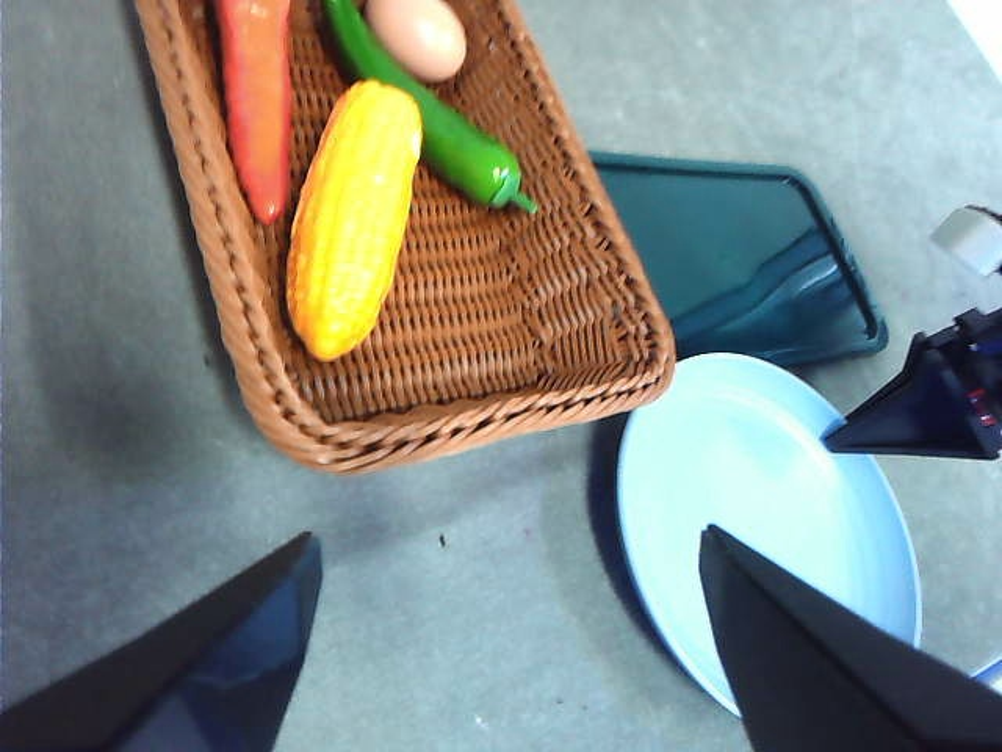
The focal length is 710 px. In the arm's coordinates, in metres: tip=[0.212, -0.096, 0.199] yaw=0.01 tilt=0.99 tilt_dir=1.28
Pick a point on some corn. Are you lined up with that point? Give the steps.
Corn: pixel (356, 215)
Going straight down, the gripper lands at: (313, 702)
Error right in the image ≈ -0.020 m (measured in the arm's xy plane; from this camera angle, the point appears right of the landing spot)
Error up in the image ≈ 0.178 m
Image right, in the arm's axes = (cos(yaw), sin(yaw)) = (cos(0.01), sin(0.01)) = (1.000, 0.010)
Image up, in the arm's axes = (-sin(yaw), cos(yaw)) = (-0.010, 1.000)
Move = error right * image right + error up * image up = -0.020 * (1.000, 0.010) + 0.178 * (-0.010, 1.000) = (-0.022, 0.178) m
New position = tip + move = (0.212, -0.096) + (-0.022, 0.178) = (0.190, 0.082) m
Length of the move = sqrt((-0.022)^2 + 0.178^2) = 0.179 m
Lined up (within 0.02 m)? 0.179 >= 0.02, so no
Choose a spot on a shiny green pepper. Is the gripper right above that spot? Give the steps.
Shiny green pepper: pixel (437, 127)
Going straight down, the gripper lands at: (313, 702)
Error right in the image ≈ 0.015 m
Error up in the image ≈ 0.266 m
Image right, in the arm's axes = (cos(yaw), sin(yaw)) = (cos(0.01), sin(0.01)) = (1.000, 0.010)
Image up, in the arm's axes = (-sin(yaw), cos(yaw)) = (-0.010, 1.000)
Move = error right * image right + error up * image up = 0.015 * (1.000, 0.010) + 0.266 * (-0.010, 1.000) = (0.012, 0.266) m
New position = tip + move = (0.212, -0.096) + (0.012, 0.266) = (0.224, 0.170) m
Length of the move = sqrt(0.012^2 + 0.266^2) = 0.266 m
Lined up (within 0.02 m)? 0.266 >= 0.02, so no
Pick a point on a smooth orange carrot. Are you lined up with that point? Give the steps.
Smooth orange carrot: pixel (255, 96)
Going straight down, the gripper lands at: (313, 702)
Error right in the image ≈ -0.071 m
Error up in the image ≈ 0.234 m
Image right, in the arm's axes = (cos(yaw), sin(yaw)) = (cos(0.01), sin(0.01)) = (1.000, 0.010)
Image up, in the arm's axes = (-sin(yaw), cos(yaw)) = (-0.010, 1.000)
Move = error right * image right + error up * image up = -0.071 * (1.000, 0.010) + 0.234 * (-0.010, 1.000) = (-0.073, 0.233) m
New position = tip + move = (0.212, -0.096) + (-0.073, 0.233) = (0.139, 0.137) m
Length of the move = sqrt((-0.073)^2 + 0.233^2) = 0.244 m
Lined up (within 0.02 m)? 0.244 >= 0.02, so no
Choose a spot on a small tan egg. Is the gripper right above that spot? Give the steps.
Small tan egg: pixel (415, 36)
Going straight down, the gripper lands at: (313, 702)
Error right in the image ≈ -0.004 m
Error up in the image ≈ 0.322 m
Image right, in the arm's axes = (cos(yaw), sin(yaw)) = (cos(0.01), sin(0.01)) = (1.000, 0.010)
Image up, in the arm's axes = (-sin(yaw), cos(yaw)) = (-0.010, 1.000)
Move = error right * image right + error up * image up = -0.004 * (1.000, 0.010) + 0.322 * (-0.010, 1.000) = (-0.007, 0.322) m
New position = tip + move = (0.212, -0.096) + (-0.007, 0.322) = (0.205, 0.226) m
Length of the move = sqrt((-0.007)^2 + 0.322^2) = 0.322 m
Lined up (within 0.02 m)? 0.322 >= 0.02, so no
